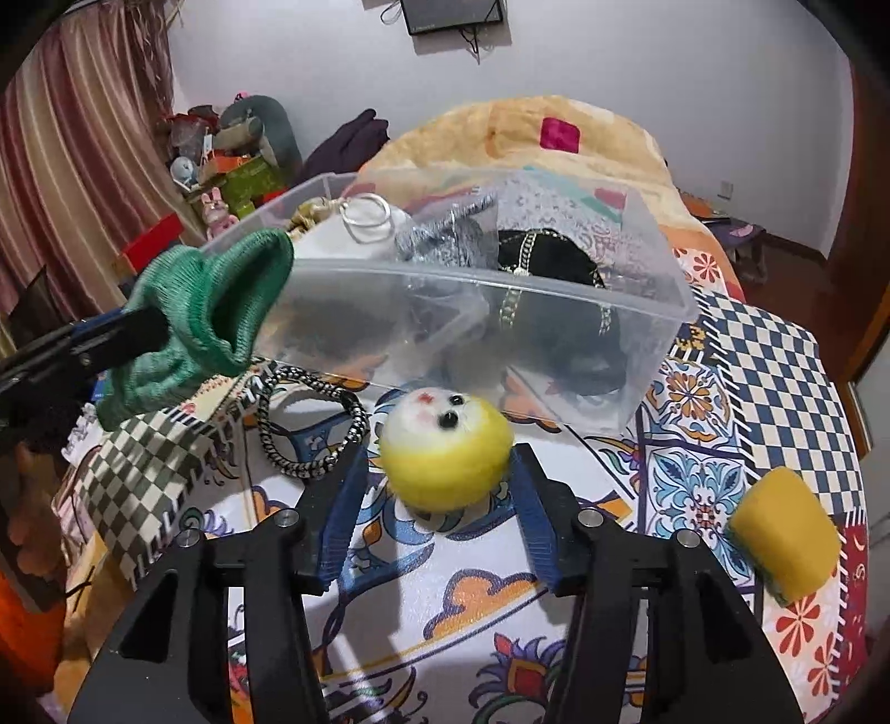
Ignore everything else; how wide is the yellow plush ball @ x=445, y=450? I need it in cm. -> ~4.5 centimetres.
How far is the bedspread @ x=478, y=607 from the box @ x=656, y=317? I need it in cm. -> ~11.4 centimetres.
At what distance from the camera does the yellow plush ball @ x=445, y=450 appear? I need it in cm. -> ~10.6 centimetres.
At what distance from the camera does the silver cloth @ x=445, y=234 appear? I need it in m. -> ~0.144 metres.
